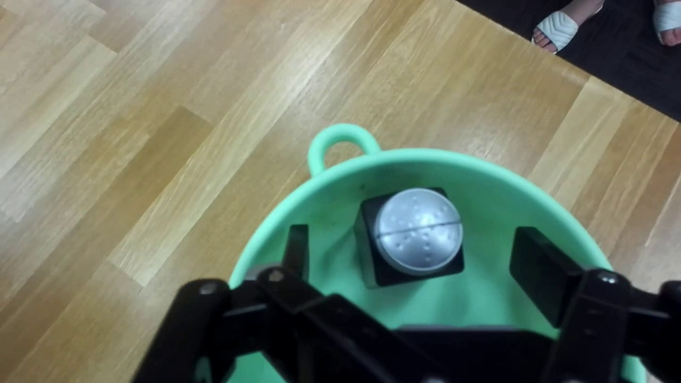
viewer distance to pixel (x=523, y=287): 15.1 cm
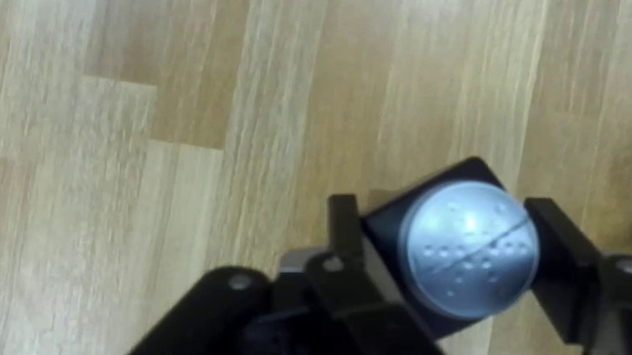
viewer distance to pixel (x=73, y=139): 22.2 cm
